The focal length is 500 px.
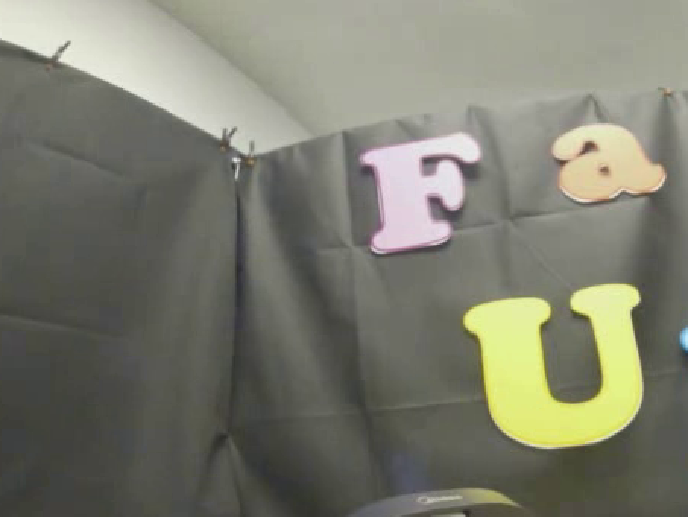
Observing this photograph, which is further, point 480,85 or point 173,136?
point 480,85

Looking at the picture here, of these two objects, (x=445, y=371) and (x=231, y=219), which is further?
(x=231, y=219)

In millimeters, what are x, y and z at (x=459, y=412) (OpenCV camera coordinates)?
(224, 326, 860)

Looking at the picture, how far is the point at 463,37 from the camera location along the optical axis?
2580mm

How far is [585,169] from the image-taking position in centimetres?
104.5

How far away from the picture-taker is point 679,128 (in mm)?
1016

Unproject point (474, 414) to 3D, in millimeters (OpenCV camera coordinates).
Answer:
(251, 326, 848)

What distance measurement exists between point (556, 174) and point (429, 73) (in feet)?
7.175

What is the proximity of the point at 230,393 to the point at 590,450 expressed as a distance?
2.636 feet

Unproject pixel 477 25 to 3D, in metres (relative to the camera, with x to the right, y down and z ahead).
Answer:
(0.748, -1.600, 2.470)

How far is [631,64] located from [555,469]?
9.449ft

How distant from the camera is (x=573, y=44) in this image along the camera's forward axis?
95.54 inches

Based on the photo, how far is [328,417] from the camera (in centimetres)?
94.9

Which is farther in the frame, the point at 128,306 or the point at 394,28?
the point at 394,28

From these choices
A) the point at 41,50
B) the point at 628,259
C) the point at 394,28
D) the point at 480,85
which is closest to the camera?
the point at 628,259

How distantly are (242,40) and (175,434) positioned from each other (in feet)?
8.769

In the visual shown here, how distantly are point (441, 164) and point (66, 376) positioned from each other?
3.254 ft

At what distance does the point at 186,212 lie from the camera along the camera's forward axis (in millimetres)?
1215

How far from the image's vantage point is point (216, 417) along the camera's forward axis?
3.296ft

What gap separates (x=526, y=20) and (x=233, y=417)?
273.1 centimetres

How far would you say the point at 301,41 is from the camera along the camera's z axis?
8.963 feet

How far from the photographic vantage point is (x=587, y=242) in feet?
3.126

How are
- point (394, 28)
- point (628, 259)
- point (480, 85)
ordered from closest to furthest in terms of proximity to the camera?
point (628, 259) < point (394, 28) < point (480, 85)
